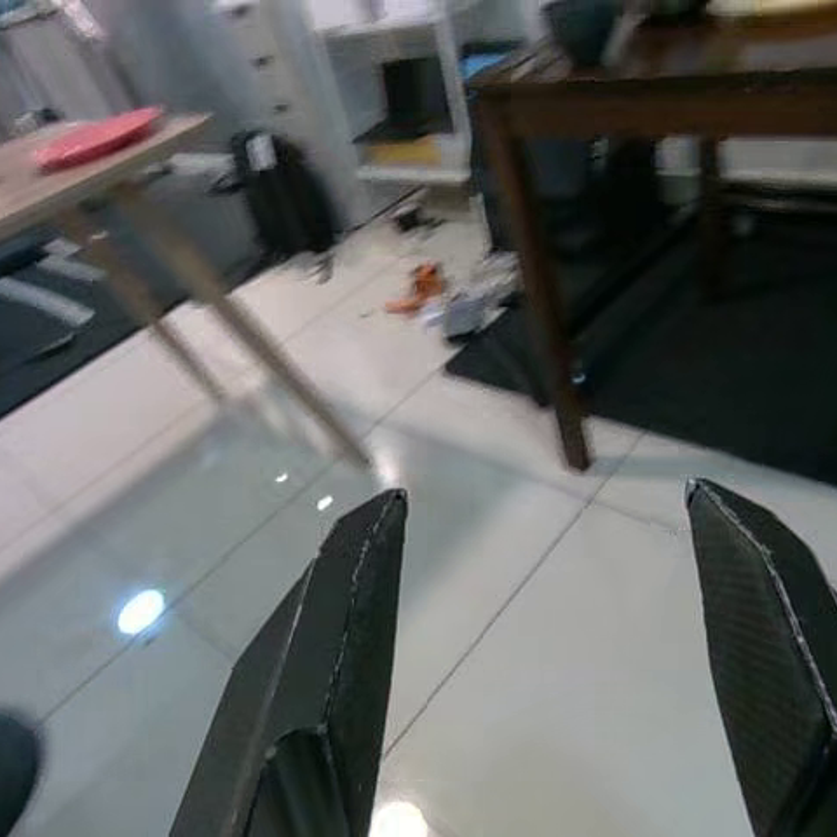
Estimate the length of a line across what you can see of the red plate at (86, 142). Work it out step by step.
Real span ≈ 18.8 cm
Edge pixels: (34, 158), (160, 120)
Span in pixels = sqrt((160 - 34)^2 + (158 - 120)^2) = 132 px
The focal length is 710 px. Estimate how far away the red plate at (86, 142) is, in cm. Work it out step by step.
Depth = focal length * real span / span in pixels = 710 * 18.8 / 132 = 101.1 cm
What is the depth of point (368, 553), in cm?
8.9
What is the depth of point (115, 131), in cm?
97.5
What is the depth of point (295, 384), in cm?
122.5
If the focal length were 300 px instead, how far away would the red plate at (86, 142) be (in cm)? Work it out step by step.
Depth = focal length * real span / span in pixels = 300 * 18.8 / 132 = 42.7 cm
